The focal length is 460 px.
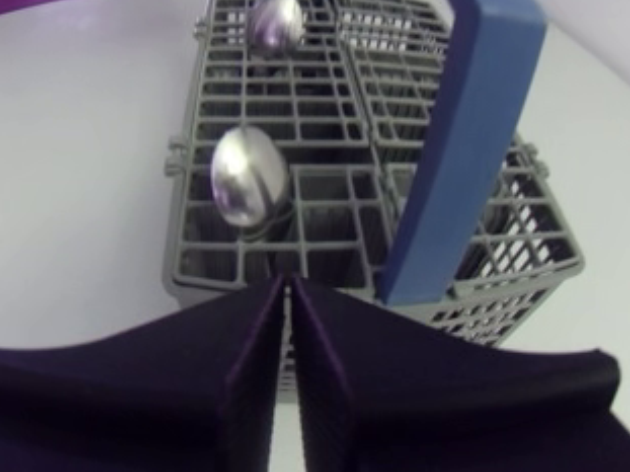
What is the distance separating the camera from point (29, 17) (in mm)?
452

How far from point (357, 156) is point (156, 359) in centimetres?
14.2

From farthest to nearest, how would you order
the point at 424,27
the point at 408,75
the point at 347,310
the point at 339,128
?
the point at 424,27 > the point at 408,75 > the point at 339,128 > the point at 347,310

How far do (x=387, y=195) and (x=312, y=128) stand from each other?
4.3 cm

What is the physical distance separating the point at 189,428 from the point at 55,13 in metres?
0.598

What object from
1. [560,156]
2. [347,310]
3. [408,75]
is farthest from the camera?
[560,156]

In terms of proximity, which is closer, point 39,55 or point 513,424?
point 513,424

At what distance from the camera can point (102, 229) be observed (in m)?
0.281

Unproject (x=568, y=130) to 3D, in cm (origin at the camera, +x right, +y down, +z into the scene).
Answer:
(26.1, -9.8, 41.2)

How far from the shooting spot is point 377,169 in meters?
0.173

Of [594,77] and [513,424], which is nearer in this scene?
[513,424]

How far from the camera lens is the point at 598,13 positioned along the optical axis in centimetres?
51.0

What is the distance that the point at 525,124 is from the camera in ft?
1.332

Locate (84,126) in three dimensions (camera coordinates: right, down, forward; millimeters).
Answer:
(-191, -86, 339)

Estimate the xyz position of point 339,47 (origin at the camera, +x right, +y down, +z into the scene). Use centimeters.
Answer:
(1.3, -9.3, 21.5)

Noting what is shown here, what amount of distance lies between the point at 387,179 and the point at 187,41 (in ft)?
1.170

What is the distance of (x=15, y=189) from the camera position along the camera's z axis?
11.41 inches

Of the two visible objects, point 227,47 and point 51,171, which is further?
point 51,171

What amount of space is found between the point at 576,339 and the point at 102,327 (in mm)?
295

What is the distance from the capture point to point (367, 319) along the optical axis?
0.073 m

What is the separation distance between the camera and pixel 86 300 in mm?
250

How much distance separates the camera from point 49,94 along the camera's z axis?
0.360m

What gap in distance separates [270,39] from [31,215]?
0.210m
